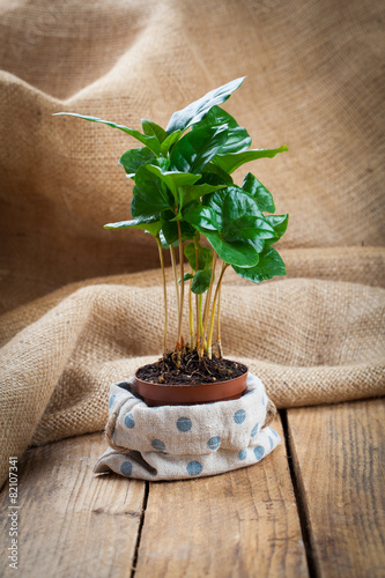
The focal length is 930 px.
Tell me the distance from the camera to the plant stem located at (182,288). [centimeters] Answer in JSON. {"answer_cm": 89.2}
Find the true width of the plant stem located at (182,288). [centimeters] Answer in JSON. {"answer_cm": 0.3}
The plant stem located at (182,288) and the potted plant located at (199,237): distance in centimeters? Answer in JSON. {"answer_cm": 5.2}
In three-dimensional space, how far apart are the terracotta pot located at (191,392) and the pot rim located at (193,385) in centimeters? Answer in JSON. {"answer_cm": 0.7}
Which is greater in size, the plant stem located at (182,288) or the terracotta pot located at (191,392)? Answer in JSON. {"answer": "plant stem"}
